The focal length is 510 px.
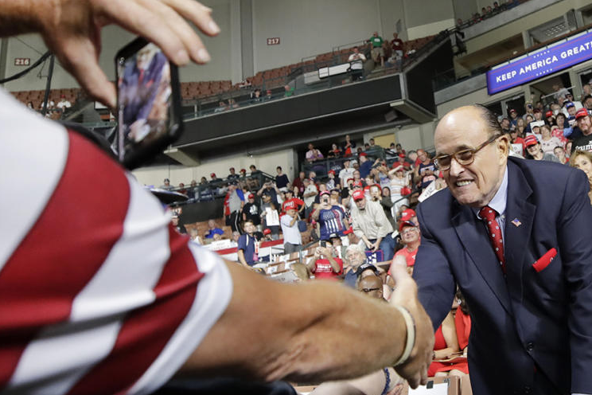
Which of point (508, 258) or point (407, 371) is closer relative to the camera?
point (407, 371)

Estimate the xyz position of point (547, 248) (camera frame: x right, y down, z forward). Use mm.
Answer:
(929, 187, 1836)

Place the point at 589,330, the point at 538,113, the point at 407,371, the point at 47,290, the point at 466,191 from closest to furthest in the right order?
the point at 47,290
the point at 407,371
the point at 589,330
the point at 466,191
the point at 538,113

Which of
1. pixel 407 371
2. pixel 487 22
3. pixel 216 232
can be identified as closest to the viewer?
pixel 407 371

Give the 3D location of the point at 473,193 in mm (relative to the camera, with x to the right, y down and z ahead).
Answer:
(711, -17, 2004)

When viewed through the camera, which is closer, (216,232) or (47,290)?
(47,290)

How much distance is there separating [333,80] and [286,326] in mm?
18490

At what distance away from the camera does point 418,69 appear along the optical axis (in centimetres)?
1805

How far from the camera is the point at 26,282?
45 centimetres

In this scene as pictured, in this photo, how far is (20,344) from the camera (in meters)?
0.47

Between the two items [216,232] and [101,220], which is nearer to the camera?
[101,220]

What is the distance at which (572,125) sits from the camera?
27.7ft

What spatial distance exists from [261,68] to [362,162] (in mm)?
11691

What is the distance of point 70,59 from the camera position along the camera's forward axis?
2.71ft

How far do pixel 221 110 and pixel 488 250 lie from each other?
1848 centimetres

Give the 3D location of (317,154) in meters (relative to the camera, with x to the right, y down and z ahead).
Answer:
(0.72, -1.45, 17.17)

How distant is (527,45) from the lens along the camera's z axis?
57.5 feet

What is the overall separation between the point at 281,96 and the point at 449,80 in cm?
612

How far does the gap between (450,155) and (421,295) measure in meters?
0.61

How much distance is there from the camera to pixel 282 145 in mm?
20127

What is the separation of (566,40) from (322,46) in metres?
11.6

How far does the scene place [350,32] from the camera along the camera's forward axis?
22476 millimetres

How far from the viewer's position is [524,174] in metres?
2.02
